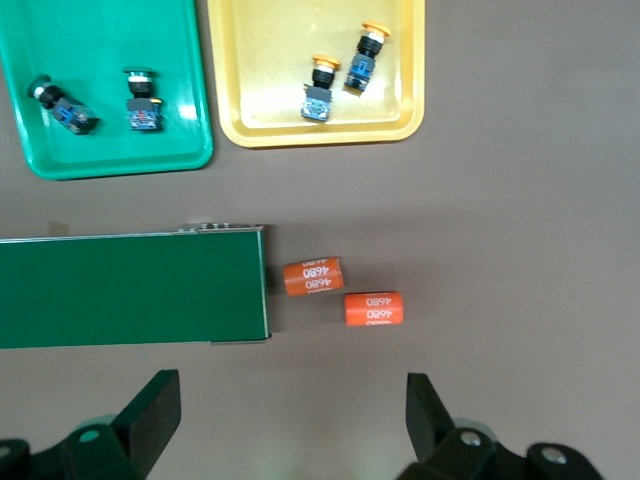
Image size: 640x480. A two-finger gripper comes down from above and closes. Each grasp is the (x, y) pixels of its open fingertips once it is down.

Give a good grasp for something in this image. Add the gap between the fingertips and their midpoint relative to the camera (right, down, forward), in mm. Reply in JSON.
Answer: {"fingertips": [[346, 50], [381, 68]], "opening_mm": 50, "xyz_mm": [54, -237, 501]}

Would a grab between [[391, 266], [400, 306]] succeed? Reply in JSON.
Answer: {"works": false, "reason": "finger_hits_object"}

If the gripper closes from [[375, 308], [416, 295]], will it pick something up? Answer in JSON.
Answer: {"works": false, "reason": "finger_hits_object"}

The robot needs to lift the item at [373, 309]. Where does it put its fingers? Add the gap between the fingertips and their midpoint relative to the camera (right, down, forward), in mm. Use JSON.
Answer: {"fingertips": [[369, 327], [375, 280]], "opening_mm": 74, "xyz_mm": [74, 93, 575]}

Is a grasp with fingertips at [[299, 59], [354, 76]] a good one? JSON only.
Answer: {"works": false, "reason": "blocked"}

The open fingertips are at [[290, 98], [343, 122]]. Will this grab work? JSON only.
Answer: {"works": true}

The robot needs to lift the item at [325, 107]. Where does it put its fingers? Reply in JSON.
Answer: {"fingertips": [[299, 85], [339, 95]]}

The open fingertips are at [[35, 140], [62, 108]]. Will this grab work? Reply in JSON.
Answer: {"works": false, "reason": "finger_hits_object"}

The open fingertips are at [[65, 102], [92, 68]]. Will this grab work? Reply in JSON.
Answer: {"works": false, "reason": "finger_hits_object"}

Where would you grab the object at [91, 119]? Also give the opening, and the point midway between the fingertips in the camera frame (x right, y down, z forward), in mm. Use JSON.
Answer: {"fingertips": [[44, 120], [97, 95]], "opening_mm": 82, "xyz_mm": [-336, -179, 513]}

